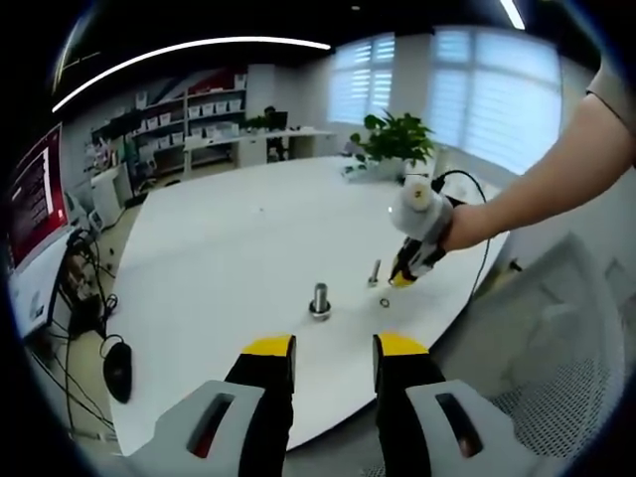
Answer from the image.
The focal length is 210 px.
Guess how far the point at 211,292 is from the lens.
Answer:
Roughly 0.35 meters from the viewpoint.
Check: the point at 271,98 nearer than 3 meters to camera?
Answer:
No
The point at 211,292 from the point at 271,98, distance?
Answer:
Approximately 5.78 meters.
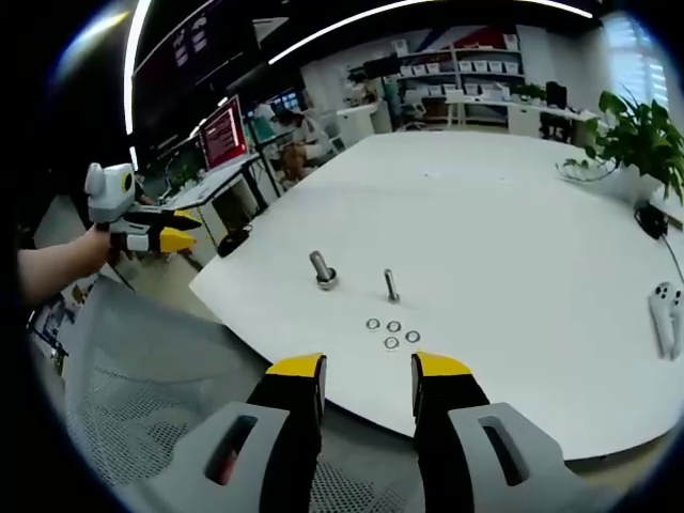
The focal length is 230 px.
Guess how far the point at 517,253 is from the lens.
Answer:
Roughly 0.31 meters from the viewpoint.
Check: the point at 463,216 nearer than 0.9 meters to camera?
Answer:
Yes
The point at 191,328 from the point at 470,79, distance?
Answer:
Approximately 5.98 meters.
